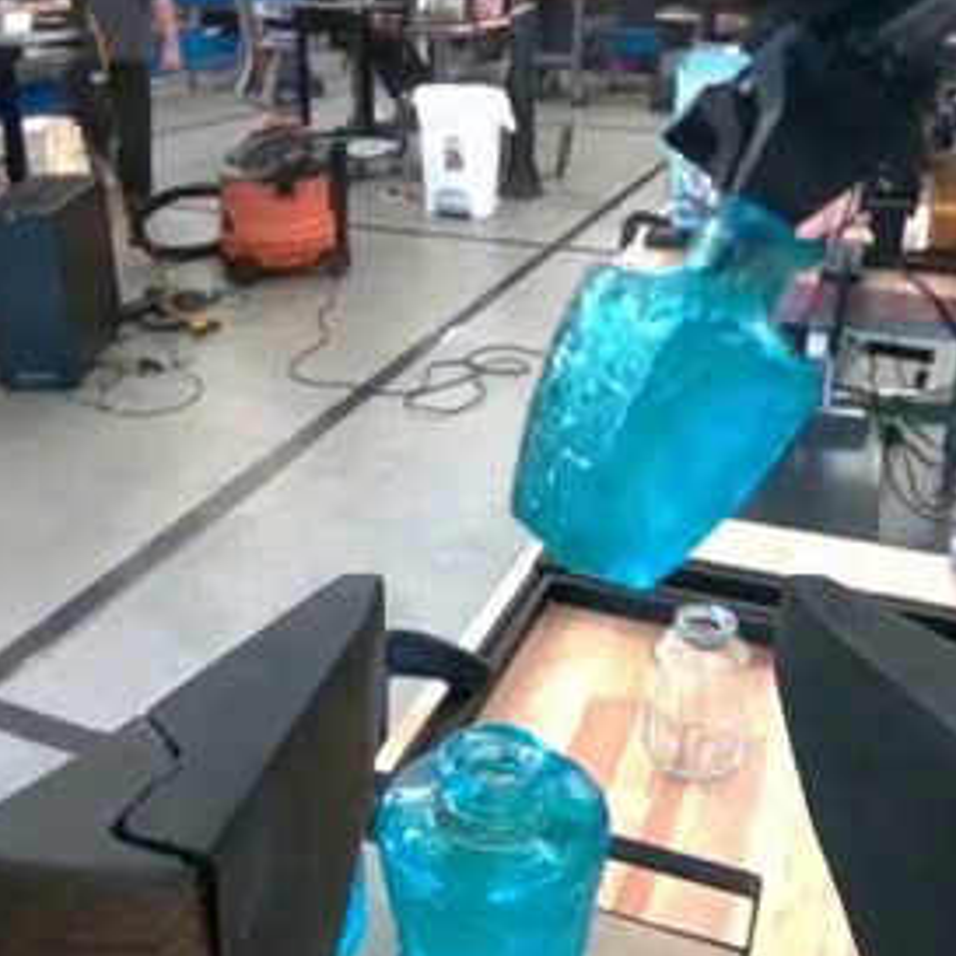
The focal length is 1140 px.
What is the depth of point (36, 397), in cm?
352.1
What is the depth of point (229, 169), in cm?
469.2
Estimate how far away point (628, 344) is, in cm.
35.3
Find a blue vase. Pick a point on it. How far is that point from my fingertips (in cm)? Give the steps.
Where the fingertips would meet: pixel (599, 628), depth: about 11.0 cm
Blue vase: pixel (492, 817), depth: about 32.3 cm
Ahead = object depth - fingertip depth = 32.3 - 11.0 = 21.3 cm
Right of the fingertips: about -1.1 cm
Down from the fingertips: about 9.2 cm
Distance = sqrt(ahead^2 + right^2 + down^2) = sqrt(21.3^2 + (-1.1)^2 + 9.2^2) = 23.2 cm
